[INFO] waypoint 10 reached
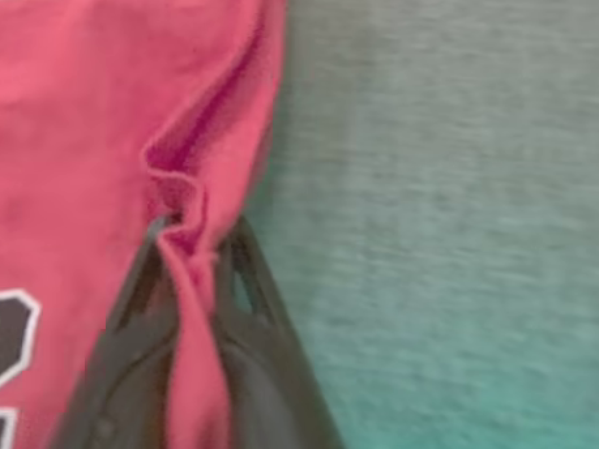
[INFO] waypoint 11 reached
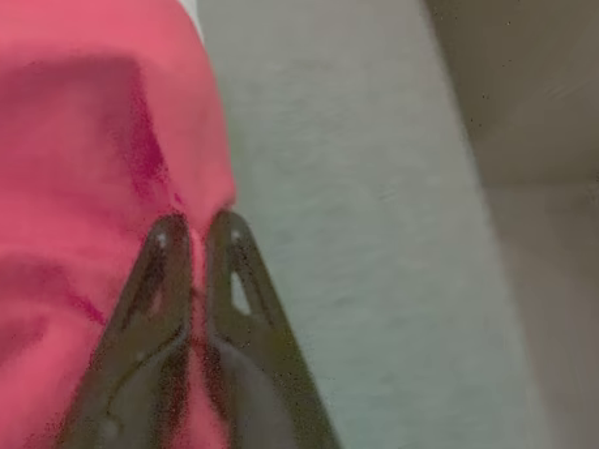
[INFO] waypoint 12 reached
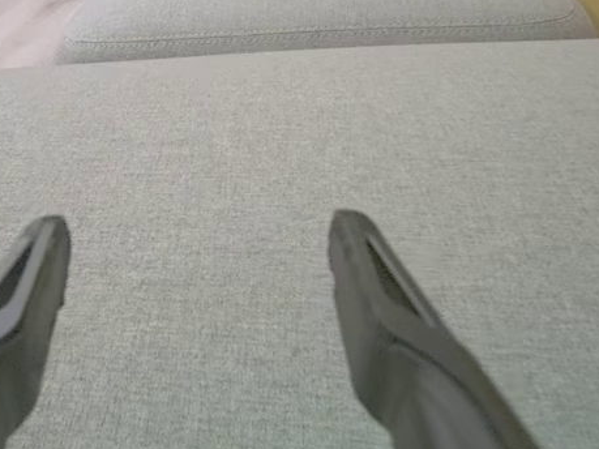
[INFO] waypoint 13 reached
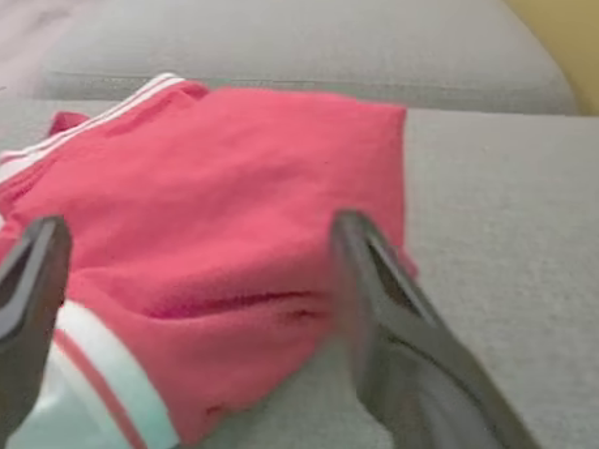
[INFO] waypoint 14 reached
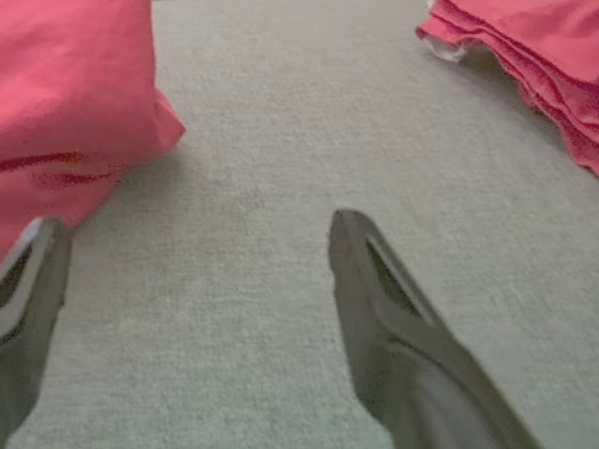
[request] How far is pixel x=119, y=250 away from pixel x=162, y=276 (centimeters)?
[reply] 2.0 centimeters.
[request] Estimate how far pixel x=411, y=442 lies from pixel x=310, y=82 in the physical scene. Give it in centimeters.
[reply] 26.8 centimeters.
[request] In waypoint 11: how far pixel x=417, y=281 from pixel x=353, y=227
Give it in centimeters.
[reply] 2.5 centimeters.
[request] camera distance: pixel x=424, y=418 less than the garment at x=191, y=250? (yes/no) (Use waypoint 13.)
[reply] Yes.
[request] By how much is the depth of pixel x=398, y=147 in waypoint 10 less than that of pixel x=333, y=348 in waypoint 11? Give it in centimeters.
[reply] 5.3 centimeters.
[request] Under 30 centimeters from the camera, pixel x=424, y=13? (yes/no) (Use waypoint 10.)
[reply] Yes.
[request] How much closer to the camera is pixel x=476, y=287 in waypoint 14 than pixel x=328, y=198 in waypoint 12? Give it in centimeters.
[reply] 5.3 centimeters.
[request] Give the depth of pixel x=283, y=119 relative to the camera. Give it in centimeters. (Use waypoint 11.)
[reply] 19.4 centimeters.
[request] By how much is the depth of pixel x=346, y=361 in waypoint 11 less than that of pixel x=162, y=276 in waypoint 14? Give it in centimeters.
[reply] 4.4 centimeters.
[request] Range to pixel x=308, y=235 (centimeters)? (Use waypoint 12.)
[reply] 26.4 centimeters.
